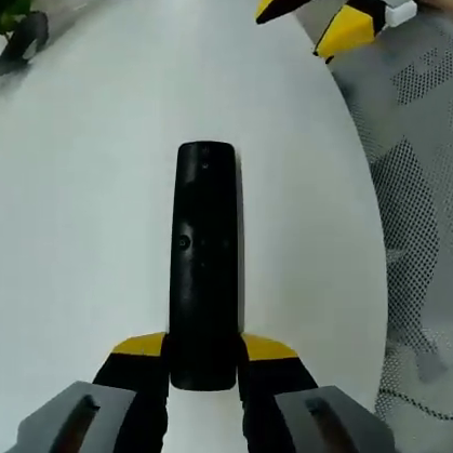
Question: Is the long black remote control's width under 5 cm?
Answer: yes

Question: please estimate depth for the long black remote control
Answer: 11.4 cm

